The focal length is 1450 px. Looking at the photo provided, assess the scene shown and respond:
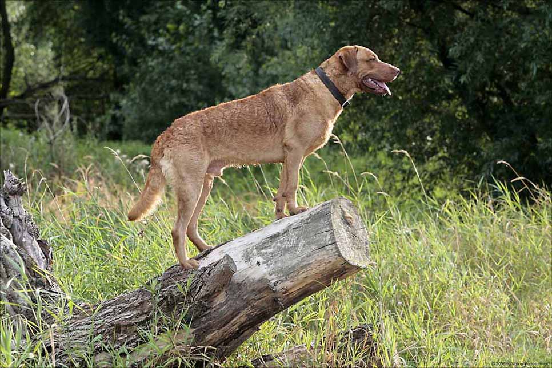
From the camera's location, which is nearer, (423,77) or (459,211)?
(459,211)

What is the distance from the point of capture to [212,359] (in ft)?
26.8

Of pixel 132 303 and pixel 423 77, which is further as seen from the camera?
pixel 423 77

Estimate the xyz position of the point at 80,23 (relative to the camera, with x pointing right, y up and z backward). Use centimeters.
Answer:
(-467, 384, -3447)

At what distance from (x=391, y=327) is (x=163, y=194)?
1.77 m

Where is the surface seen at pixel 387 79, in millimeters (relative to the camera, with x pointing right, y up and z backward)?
(717, 679, -9328)

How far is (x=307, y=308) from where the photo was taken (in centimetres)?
1071

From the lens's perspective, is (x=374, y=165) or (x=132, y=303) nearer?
(x=132, y=303)

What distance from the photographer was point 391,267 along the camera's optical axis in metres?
11.6

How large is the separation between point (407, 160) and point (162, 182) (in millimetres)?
13448

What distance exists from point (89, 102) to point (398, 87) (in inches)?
929

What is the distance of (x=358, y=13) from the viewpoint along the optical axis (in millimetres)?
20391

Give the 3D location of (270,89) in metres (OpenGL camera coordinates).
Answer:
(-0.04, 0.62, -9.45)

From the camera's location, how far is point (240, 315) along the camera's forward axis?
7969 mm

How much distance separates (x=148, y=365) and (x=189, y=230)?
1.59 meters

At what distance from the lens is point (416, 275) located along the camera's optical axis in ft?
37.7

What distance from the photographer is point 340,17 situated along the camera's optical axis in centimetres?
2059

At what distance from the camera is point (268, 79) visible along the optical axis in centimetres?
2541

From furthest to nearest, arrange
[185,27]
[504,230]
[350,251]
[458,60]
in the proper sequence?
[185,27] > [458,60] > [504,230] > [350,251]

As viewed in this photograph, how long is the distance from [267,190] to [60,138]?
4880 millimetres

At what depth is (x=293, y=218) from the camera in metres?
8.30

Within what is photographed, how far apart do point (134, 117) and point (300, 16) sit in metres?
13.0

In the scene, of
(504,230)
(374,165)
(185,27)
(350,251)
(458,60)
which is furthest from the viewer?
(185,27)
